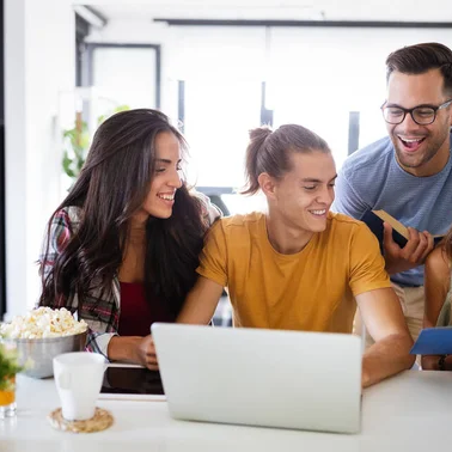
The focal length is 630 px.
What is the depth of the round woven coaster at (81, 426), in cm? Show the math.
Edges: (49, 420), (114, 420)
Physical span ≈ 10.8 cm
Span in pixels = 114 − 49 = 65 px
Depth = focal length × physical span / span in pixels = 630 × 10.8 / 65 = 104.7 cm
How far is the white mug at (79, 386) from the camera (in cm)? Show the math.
Edges: (79, 351), (79, 420)
Physical span ≈ 11.4 cm
Span in pixels = 420 − 351 = 69 px
Depth = focal length × physical span / span in pixels = 630 × 11.4 / 69 = 104.1 cm
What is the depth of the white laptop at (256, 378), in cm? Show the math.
Edges: (159, 373), (360, 385)
Physical span ≈ 32.5 cm
Span in pixels = √((360 − 159)² + (385 − 373)²) = 201 px
Depth = focal length × physical span / span in pixels = 630 × 32.5 / 201 = 101.9 cm
